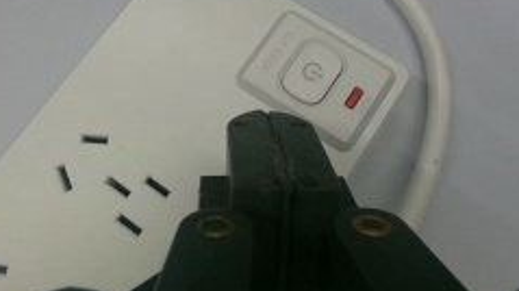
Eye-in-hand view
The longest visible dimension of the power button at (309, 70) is 0.018m.
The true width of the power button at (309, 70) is 0.013m.
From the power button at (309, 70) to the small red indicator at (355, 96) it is 0.015m.
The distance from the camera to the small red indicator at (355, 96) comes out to 0.134m.
